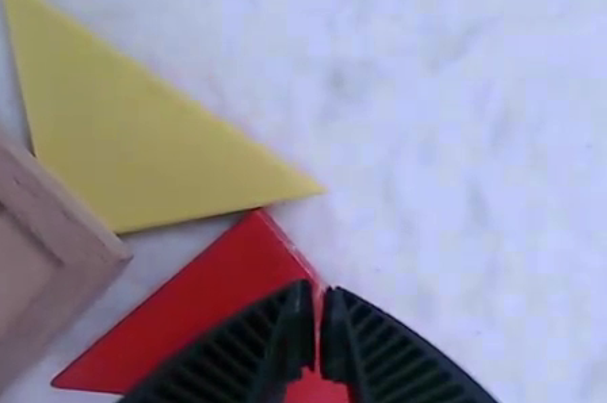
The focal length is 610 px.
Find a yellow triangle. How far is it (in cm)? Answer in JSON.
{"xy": [130, 144], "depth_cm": 15.2}
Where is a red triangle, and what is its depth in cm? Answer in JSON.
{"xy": [254, 261], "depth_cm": 15.1}
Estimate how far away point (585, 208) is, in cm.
15.4
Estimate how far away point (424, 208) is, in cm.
15.6
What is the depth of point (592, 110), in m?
0.15
